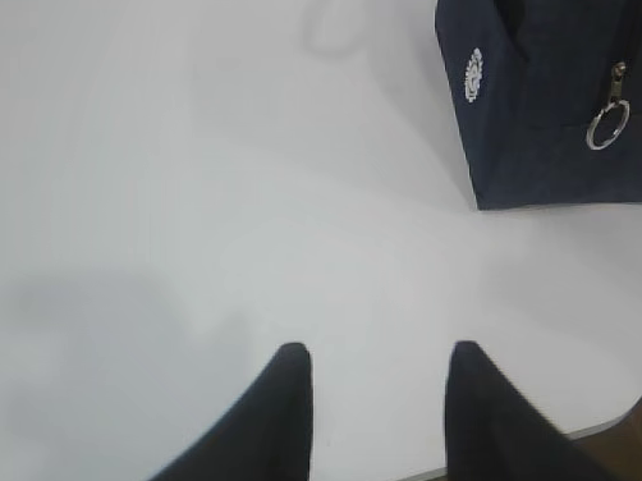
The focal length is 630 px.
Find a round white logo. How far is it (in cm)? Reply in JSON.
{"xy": [475, 63], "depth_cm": 40.7}
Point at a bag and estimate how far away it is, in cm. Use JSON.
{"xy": [574, 36], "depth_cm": 30.8}
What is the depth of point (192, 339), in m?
0.380
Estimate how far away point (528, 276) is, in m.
0.393
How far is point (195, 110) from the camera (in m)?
0.500
